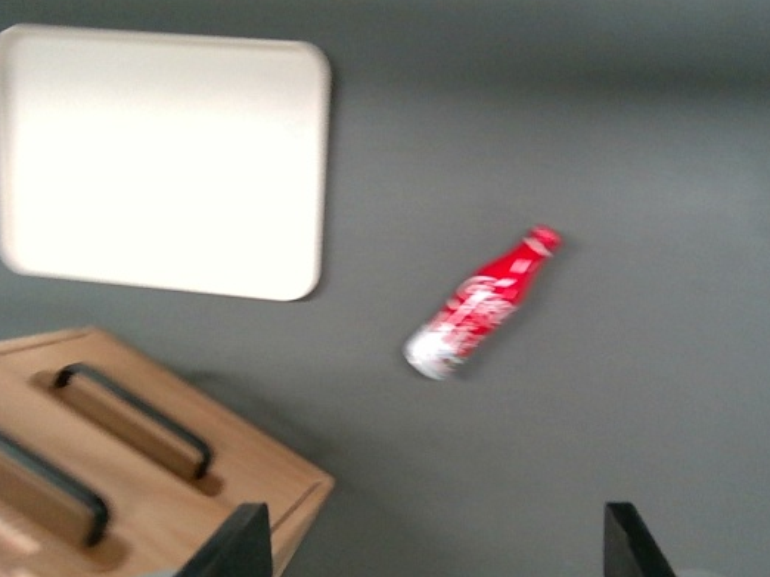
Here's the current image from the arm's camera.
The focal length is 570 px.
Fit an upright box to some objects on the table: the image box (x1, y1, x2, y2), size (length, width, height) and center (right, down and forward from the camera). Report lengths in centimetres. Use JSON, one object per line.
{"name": "red soda bottle", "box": [404, 226, 561, 379], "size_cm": [19.9, 5.5, 4.3], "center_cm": [10.3, 1.3, 58.7]}

